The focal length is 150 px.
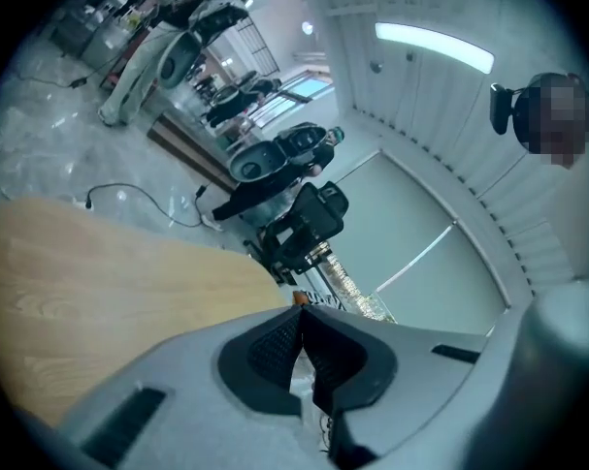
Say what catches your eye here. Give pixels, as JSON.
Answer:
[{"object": "tabletop", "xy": [88, 284]}]

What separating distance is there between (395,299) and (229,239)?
7.258 ft

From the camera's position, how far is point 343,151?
2.228 m

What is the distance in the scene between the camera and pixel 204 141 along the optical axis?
5.518 ft

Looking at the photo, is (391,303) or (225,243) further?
(391,303)

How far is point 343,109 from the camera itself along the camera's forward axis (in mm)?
2308

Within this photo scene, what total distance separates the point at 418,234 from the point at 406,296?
0.885m

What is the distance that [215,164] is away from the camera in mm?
1809

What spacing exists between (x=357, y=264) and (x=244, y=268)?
183.7 centimetres

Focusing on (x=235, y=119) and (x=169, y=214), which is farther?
(x=235, y=119)

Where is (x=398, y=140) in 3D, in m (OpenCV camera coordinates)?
(1.724, -1.576, 1.868)

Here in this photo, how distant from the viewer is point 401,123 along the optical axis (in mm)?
1641

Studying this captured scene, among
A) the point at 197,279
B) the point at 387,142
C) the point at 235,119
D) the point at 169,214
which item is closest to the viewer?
the point at 197,279

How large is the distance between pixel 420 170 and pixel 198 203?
2965 mm

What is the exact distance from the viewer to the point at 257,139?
2.306 metres

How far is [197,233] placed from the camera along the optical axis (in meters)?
1.074

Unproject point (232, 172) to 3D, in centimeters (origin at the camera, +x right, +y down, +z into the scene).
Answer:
(-46.7, -47.4, 100.1)

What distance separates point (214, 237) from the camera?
123.8 centimetres
